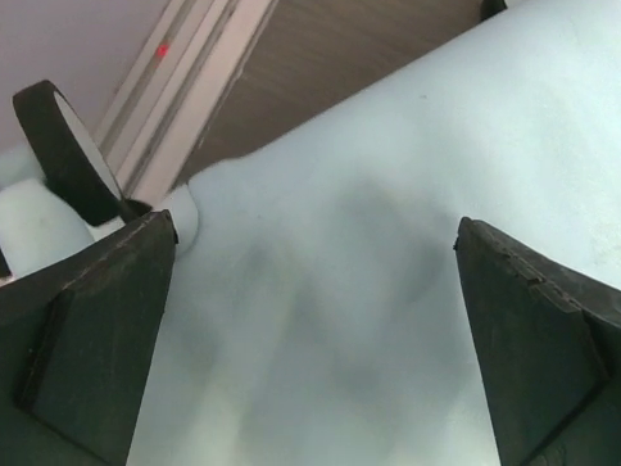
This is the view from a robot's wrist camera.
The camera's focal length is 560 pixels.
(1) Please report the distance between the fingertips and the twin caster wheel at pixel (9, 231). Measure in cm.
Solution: I estimate 7.5 centimeters.
